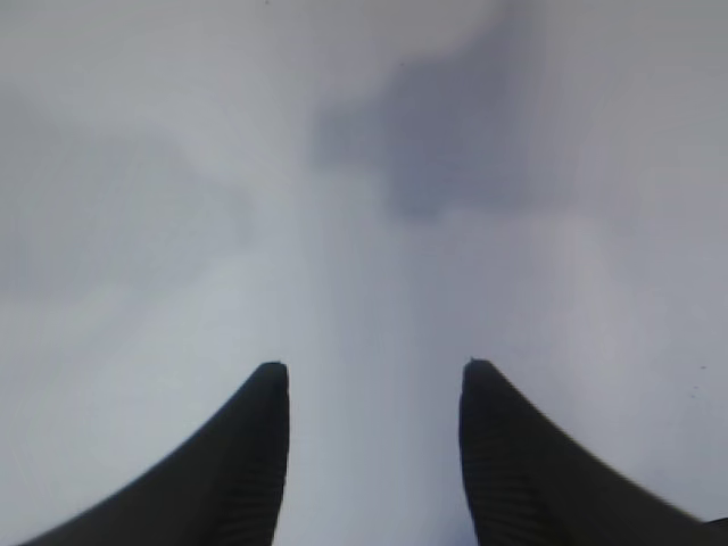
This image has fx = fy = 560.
Operator: How far away from the viewer does the point at <205, 281> sit, in centimeters? Round it. Digits only.
Robot: 23
Operator: Depth estimate for the point at <67, 76>, please. In centimeters, please. Round it. Digits only.
Robot: 22
Operator: What distance is the point at <125, 362> from the camera at, in centimeters? Round it. Digits only.
Robot: 23
